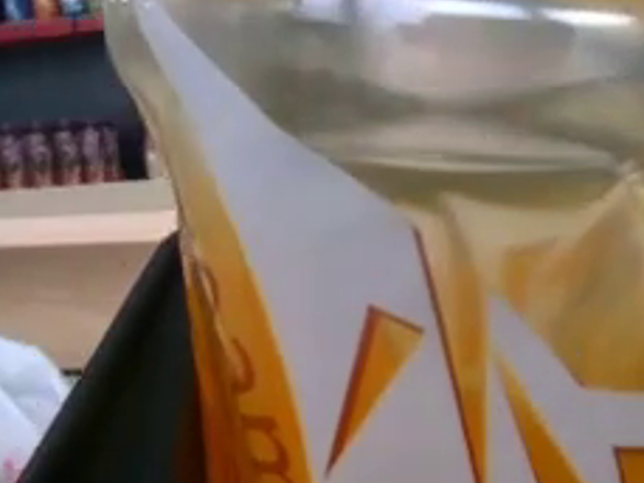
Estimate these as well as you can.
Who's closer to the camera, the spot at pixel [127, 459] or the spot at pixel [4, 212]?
The spot at pixel [127, 459].
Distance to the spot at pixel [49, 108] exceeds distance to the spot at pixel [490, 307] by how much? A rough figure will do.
93 inches farther.
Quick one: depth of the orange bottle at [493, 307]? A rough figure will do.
Its depth is about 3 inches.
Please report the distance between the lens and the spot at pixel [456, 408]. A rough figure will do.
I'd say 3 inches.
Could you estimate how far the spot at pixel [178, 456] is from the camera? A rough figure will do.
That's 3 inches.
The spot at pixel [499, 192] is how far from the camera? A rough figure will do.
Close to 3 inches.
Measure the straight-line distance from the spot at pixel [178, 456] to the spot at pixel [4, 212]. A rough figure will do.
~23 inches
